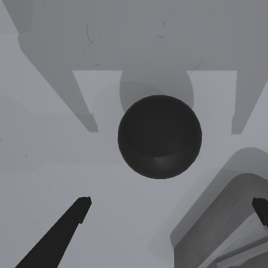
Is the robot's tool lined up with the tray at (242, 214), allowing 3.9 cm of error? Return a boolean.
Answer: false
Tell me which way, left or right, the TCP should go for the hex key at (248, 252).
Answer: right
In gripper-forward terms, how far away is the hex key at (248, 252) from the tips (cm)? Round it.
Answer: 3
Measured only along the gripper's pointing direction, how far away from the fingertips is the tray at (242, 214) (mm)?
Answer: 10
